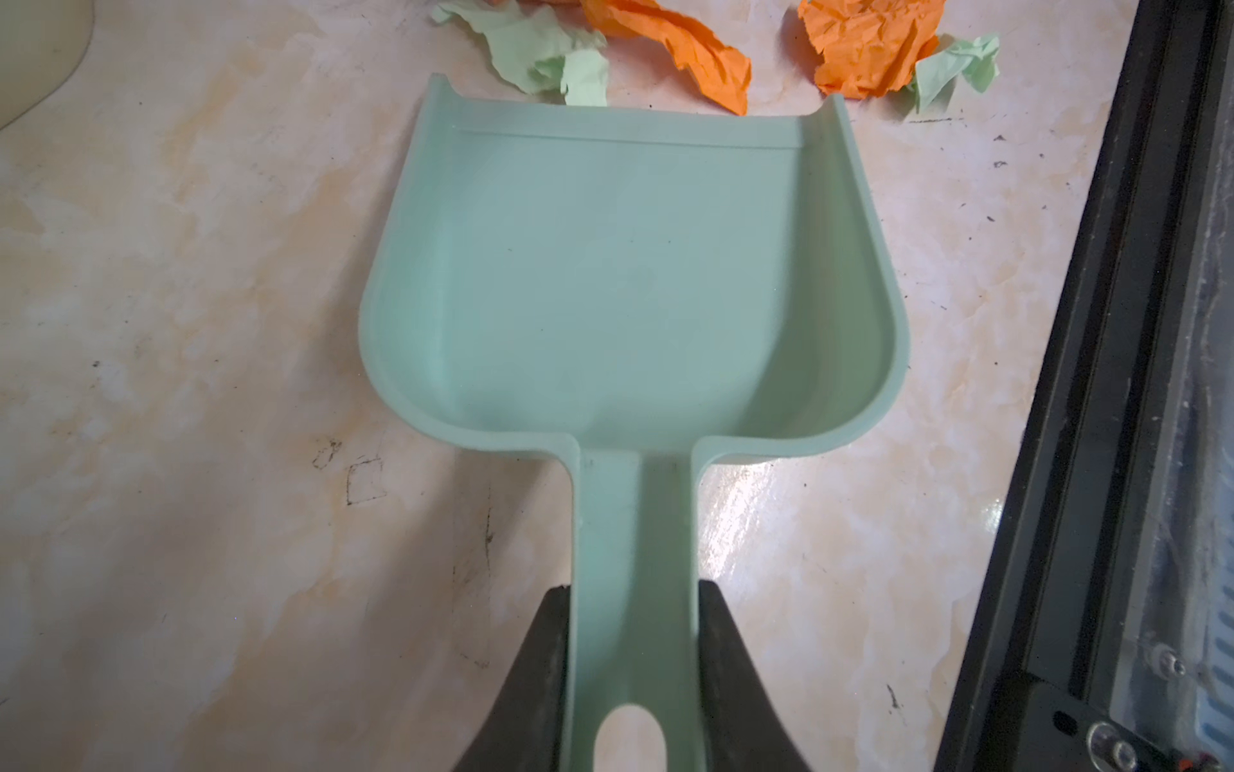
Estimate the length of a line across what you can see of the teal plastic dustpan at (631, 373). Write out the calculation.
Physical span ≈ 16.7 cm
Opposite edges: (613, 708), (646, 111)
Span in the image = √((646 - 613)² + (708 - 111)²) = 598 px
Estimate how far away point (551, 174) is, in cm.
15.2
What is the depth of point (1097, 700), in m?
0.17
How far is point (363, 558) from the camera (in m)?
0.14
